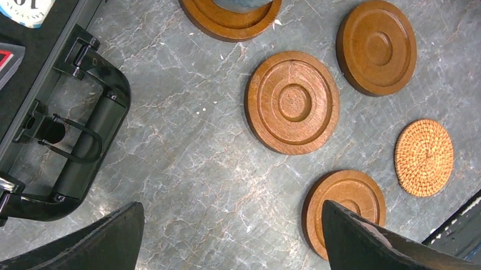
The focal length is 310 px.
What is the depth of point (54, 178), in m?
0.267
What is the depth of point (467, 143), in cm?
42.5
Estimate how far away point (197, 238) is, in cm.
31.1
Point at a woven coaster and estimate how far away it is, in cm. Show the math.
Location: (424, 146)
Opposite edges: (424, 119), (424, 196)
Apparent span = 196 - 119 = 77 px
Physical span: about 9.9 cm
Depth = focal length * physical span / apparent span = 310 * 9.9 / 77 = 39.9 cm
